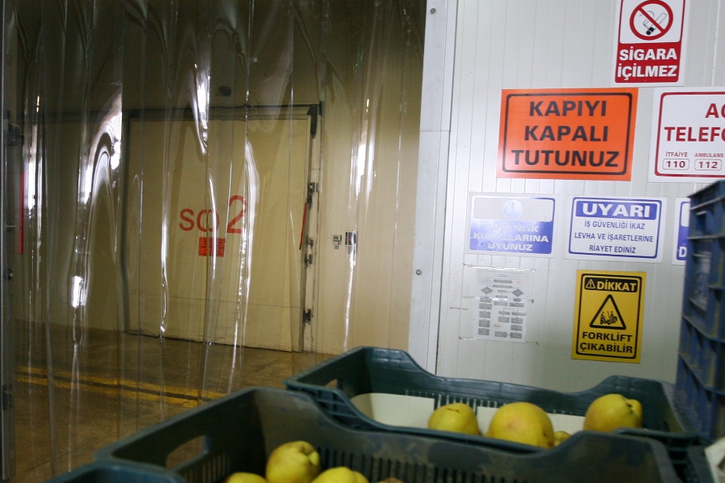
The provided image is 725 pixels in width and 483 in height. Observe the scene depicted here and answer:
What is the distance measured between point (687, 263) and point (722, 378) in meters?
0.45

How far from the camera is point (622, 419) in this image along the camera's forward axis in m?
1.41

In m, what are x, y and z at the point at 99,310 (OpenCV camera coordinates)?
(-1.42, 0.38, 3.71)

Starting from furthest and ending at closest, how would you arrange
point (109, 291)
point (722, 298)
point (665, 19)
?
1. point (109, 291)
2. point (665, 19)
3. point (722, 298)

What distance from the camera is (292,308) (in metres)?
5.37

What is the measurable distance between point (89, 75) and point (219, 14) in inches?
25.2

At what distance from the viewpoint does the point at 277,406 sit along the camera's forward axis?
138 cm

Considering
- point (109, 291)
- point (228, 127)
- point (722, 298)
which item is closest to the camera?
point (722, 298)

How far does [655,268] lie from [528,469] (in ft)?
3.89

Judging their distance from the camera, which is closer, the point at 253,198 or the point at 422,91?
the point at 422,91

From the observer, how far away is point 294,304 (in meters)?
5.41

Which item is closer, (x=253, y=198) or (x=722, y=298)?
(x=722, y=298)

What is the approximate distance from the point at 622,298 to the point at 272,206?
59.3 inches

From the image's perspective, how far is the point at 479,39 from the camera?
7.67 feet

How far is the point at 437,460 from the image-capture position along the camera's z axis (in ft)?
4.07

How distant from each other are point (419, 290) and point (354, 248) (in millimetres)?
347

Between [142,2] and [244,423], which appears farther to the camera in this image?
[142,2]

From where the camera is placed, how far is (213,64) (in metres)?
2.90

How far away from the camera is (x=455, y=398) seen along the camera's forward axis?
1642 mm

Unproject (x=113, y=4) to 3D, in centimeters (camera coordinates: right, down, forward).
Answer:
(-106, -99, 300)

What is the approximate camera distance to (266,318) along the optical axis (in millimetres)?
5566

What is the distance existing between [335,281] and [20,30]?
2.97 meters

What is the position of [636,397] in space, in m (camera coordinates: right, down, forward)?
(0.60, 0.35, 1.63)
